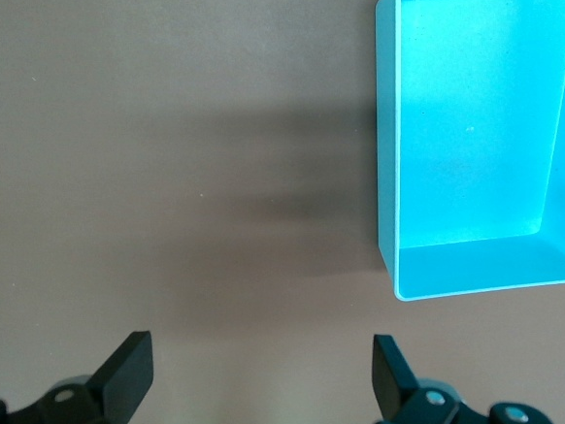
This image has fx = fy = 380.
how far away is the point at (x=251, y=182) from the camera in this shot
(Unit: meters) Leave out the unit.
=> 0.46
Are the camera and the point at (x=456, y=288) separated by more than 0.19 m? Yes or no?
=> Yes.
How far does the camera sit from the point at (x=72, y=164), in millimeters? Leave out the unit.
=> 445
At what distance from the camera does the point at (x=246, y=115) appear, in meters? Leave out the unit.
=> 0.43
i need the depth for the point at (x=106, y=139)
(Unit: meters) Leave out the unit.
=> 0.44
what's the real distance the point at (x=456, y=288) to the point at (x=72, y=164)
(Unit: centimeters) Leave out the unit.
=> 46
